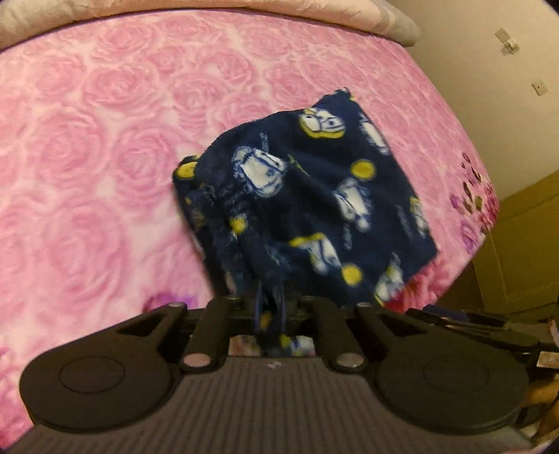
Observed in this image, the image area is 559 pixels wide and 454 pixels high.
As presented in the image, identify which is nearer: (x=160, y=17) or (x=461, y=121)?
(x=160, y=17)

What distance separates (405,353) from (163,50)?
51.5 cm

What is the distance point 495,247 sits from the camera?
127.9 cm

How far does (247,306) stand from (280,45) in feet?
1.87

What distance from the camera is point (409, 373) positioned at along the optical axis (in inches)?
1.97

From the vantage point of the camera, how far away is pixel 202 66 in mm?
377

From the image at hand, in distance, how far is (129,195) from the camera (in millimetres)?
264

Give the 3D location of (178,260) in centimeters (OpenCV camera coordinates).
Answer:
(-10.1, 3.9, 26.1)

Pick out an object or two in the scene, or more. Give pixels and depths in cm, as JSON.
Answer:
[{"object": "pink rose bedspread", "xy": [87, 140], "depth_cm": 26.1}]

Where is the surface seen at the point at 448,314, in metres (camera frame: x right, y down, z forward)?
(0.151, 0.078, 0.179)

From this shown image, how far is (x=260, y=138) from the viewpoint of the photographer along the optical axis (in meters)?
0.25

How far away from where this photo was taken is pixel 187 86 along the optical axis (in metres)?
0.35

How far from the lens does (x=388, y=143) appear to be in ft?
1.59

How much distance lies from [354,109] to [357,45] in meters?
0.55

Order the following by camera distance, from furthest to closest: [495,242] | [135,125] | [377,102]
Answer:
[495,242], [377,102], [135,125]

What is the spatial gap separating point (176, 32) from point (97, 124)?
0.899ft

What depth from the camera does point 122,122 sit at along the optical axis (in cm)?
28.9

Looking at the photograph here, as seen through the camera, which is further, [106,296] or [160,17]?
[160,17]
